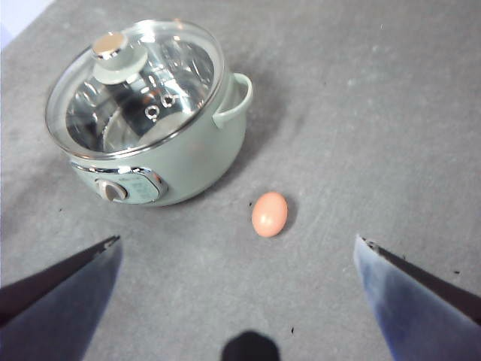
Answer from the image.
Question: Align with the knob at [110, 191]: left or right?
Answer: left

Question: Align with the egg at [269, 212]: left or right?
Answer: right

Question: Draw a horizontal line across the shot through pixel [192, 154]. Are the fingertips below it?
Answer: Yes.

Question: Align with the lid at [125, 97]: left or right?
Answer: left

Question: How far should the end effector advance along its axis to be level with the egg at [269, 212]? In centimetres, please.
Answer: 25.8

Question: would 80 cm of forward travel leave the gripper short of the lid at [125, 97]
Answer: No.

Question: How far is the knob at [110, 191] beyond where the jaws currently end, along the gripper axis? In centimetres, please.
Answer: 27.1

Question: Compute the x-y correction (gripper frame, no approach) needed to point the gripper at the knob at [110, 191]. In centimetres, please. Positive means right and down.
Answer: (-16.3, 8.9)

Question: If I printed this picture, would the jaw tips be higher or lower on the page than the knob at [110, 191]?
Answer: Lower.

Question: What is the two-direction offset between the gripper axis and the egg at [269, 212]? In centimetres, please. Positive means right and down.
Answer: (2.7, 11.1)

